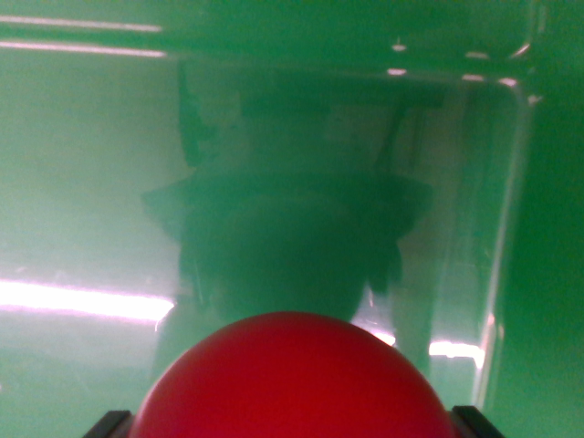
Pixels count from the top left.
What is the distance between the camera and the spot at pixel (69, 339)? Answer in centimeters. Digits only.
18.7
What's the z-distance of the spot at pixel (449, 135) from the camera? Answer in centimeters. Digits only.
16.9
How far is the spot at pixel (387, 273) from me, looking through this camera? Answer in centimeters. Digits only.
18.2
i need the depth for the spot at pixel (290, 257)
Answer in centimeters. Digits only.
18.0
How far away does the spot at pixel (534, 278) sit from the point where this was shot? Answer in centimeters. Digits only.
17.7
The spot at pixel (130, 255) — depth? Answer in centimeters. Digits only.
17.8
